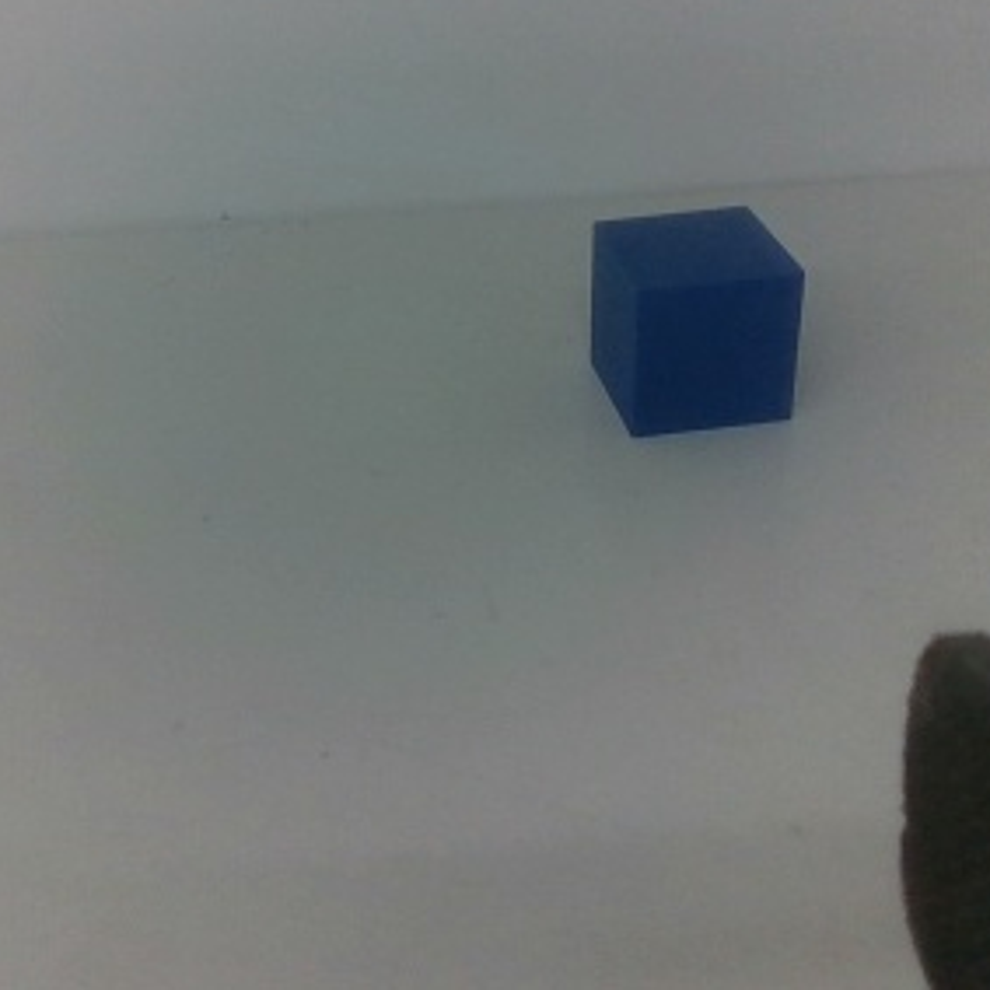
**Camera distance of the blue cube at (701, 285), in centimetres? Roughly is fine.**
45cm

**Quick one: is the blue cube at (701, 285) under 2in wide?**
no

